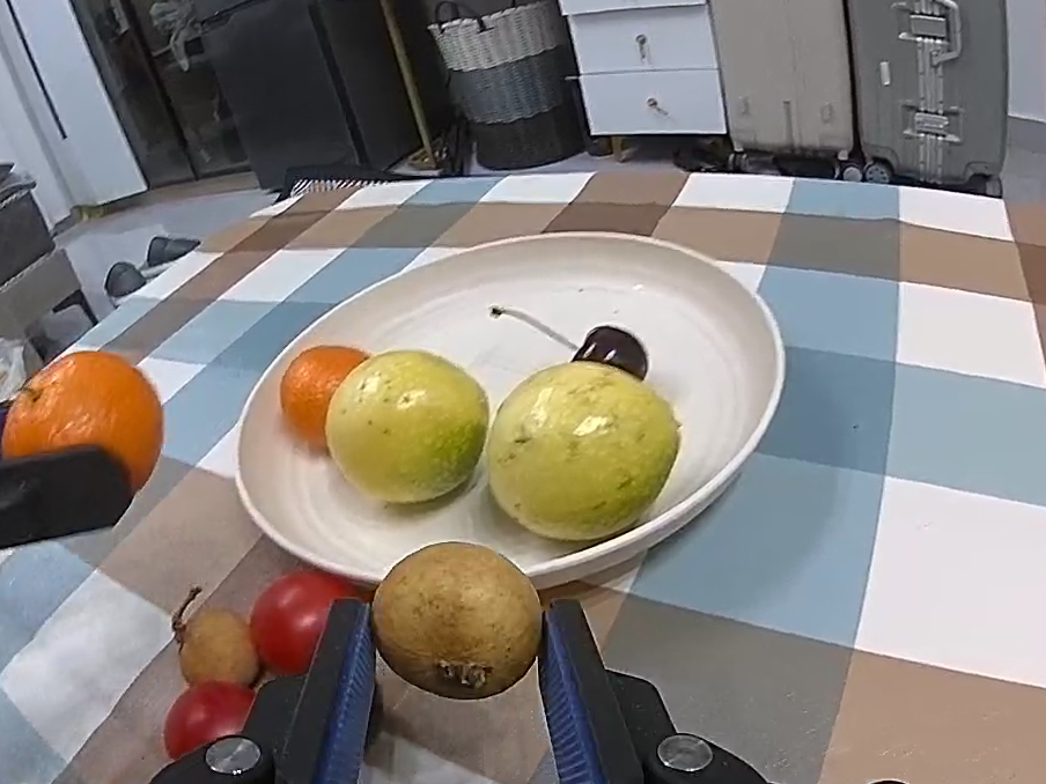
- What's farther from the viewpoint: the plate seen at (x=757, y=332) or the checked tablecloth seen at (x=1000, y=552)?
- the plate
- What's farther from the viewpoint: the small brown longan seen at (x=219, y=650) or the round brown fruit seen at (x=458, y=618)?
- the small brown longan
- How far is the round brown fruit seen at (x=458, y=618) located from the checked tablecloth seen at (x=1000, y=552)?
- 6 in
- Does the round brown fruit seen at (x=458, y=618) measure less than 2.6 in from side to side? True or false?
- true
